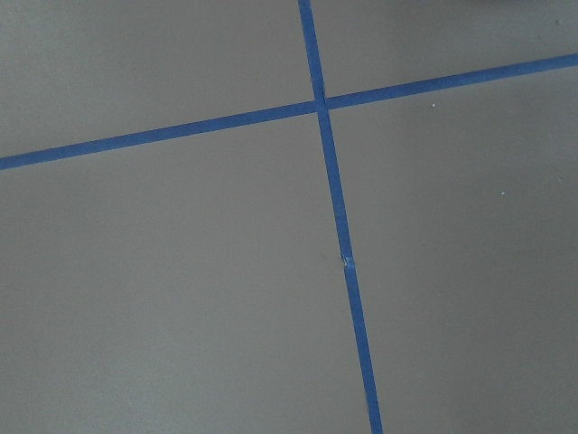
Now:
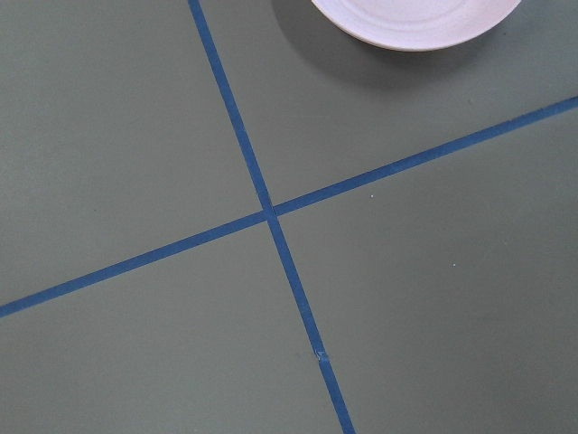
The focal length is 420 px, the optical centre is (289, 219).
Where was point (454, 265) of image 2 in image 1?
[502, 193]
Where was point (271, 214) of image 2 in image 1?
[322, 106]
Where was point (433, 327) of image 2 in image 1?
[467, 253]
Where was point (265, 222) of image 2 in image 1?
[315, 114]
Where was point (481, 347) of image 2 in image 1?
[510, 281]
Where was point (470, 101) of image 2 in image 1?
[558, 21]
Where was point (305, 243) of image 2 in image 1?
[353, 144]
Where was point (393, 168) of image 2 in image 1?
[461, 79]
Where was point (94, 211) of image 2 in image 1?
[133, 69]
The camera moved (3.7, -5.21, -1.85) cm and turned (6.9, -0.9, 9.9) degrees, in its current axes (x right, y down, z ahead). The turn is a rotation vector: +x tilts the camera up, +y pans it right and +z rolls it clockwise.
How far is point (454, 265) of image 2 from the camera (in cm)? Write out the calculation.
Match in image 1: (502, 193)
Lens distortion: small
Without the rotation = (502, 193) rotated by (-6.9, 0.9, -9.9) degrees = (506, 206)
Shift in y = 206 - 265 = -59 px
Pixels from centre = 206 - 219 = -13 px
Depth = (focal length × move down - pixels from centre × move ahead) / shift = (420 × (-5.21) - (-13) × (-1.85)) / (-59) = (-2188.2 - 24.05) / (-59) = -2212.25 / (-59) = 37.5 cm
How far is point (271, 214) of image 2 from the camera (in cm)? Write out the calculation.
Match in image 1: (322, 106)
Lens distortion: small
Without the rotation = (322, 106) rotated by (-6.9, 0.9, -9.9) degrees = (313, 154)
Shift in y = 154 - 214 = -60 px
Pixels from centre = 154 - 219 = -65 px
Depth = (focal length × move down - pixels from centre × move ahead) / shift = (420 × (-5.21) - (-65) × (-1.85)) / (-60) = (-2188.2 - 120.25) / (-60) = -2308.45 / (-60) = 38.5 cm
